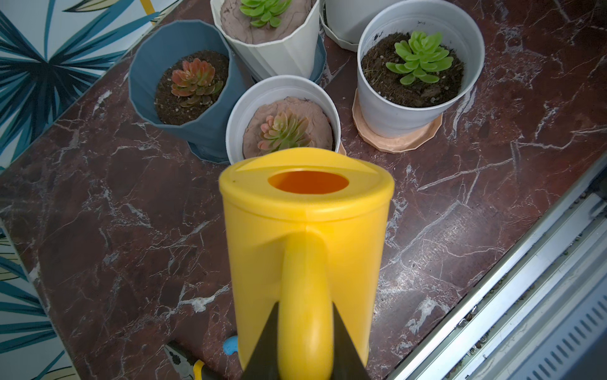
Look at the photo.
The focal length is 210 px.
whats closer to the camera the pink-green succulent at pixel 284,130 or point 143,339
The pink-green succulent at pixel 284,130

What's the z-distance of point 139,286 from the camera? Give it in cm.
35.6 cm

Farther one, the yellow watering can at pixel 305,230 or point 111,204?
Point 111,204

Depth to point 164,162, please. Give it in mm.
385 mm

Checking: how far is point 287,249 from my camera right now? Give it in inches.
3.1 in

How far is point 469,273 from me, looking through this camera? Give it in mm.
304 mm

